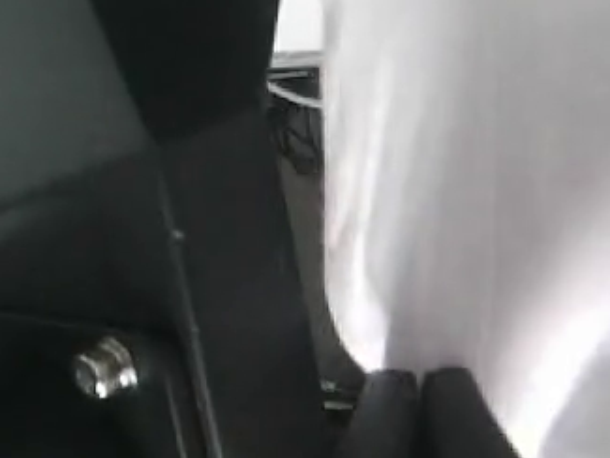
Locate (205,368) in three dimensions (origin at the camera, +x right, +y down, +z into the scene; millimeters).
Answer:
(-14, 20, 139)

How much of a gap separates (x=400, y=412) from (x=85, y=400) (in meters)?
0.066

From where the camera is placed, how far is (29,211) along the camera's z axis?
166mm

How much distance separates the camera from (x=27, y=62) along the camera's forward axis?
0.524ft

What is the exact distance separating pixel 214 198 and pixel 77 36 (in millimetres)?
34

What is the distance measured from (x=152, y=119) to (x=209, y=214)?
0.053 feet

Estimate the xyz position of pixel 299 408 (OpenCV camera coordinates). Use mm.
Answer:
(-1, 29, 151)

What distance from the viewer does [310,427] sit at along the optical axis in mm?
153

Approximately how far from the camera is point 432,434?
0.098 meters

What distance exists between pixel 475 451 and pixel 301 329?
61 mm

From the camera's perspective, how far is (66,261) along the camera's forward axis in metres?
0.158

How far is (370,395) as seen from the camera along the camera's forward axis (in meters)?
0.107

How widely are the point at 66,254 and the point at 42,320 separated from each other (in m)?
0.012

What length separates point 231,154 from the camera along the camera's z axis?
0.144 m

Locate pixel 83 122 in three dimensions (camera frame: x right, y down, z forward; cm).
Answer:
(-3.4, -1.7, 14.9)

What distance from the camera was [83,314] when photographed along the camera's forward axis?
154mm

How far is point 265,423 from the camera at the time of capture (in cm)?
14.6
